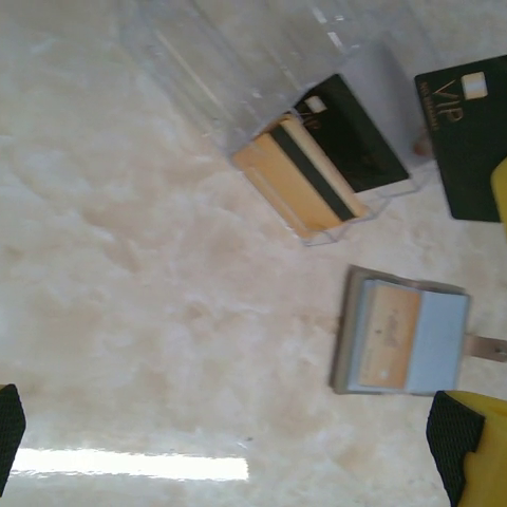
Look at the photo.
[request] Which way must you shift to be aligned with the tan credit card at pixel (394,306): left or right?
[reply] right
[request] How much does the wrist need to advance for the fingertips to be even with the tan credit card at pixel (394,306)?
[reply] ~0.237 meters
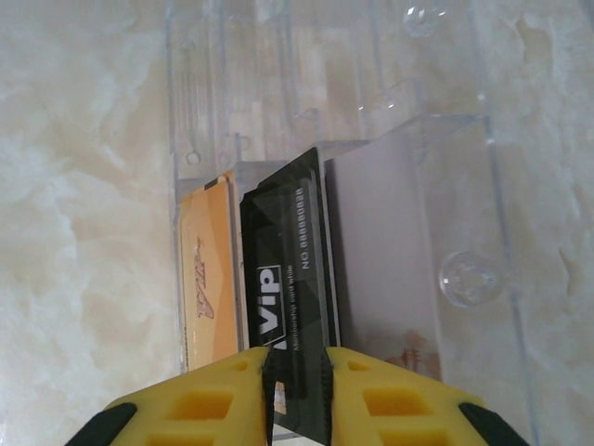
[request] Which way must you shift to be aligned with the tan-gold credit card at pixel (207,278): left or right?
[reply] left
[request] How much does the wrist need to advance for the fingertips to be even with the glossy black VIP card at pixel (288,260)?
[reply] ~0.044 meters
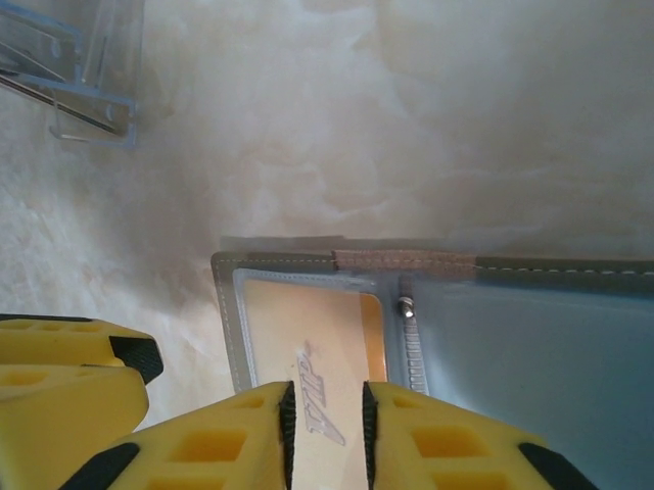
[request] How much does the wrist need to advance for the fingertips to be even with the tan-gold card at pixel (317,337)?
[reply] ~0.031 meters
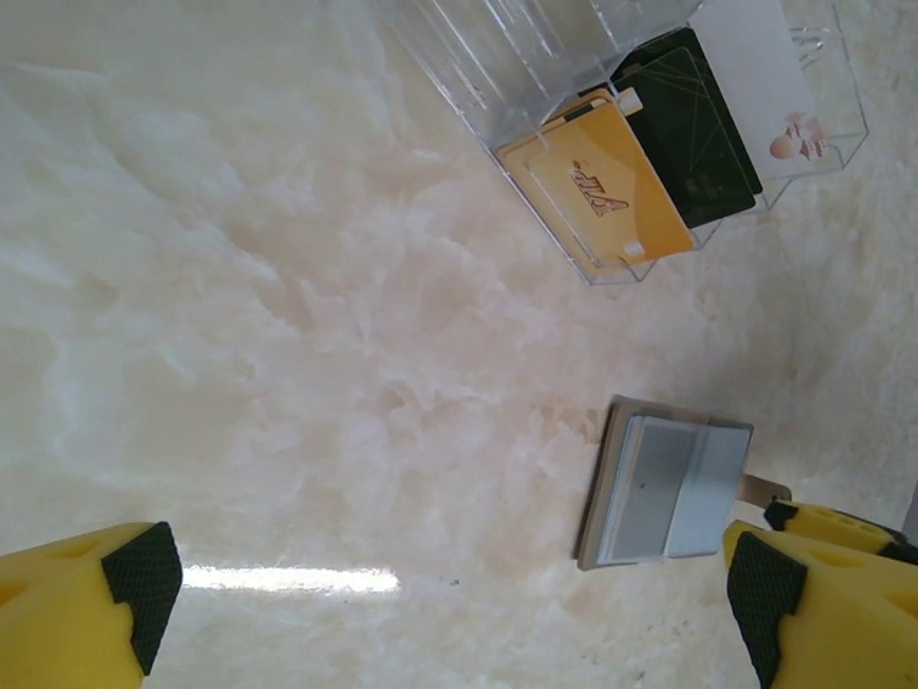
[request] How much does the wrist need to advance for the fingertips to be even with the tan-gold credit card at pixel (591,183)?
[reply] ~0.197 meters
